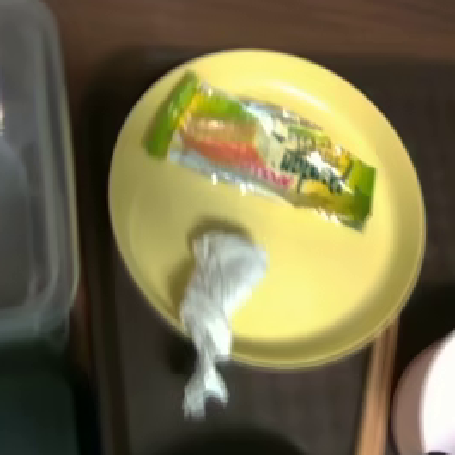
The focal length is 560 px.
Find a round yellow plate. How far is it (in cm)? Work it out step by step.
Pixel: (332, 292)
Edges: (122, 130), (412, 284)
Apparent size = sqrt((412 - 122)^2 + (284 - 130)^2) = 328 px
True size ≈ 18.6 cm
Depth = focal length * true size / apparent size = 560 * 18.6 / 328 = 31.8 cm
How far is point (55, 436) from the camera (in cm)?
27.9
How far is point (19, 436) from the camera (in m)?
0.276
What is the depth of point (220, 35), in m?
0.352
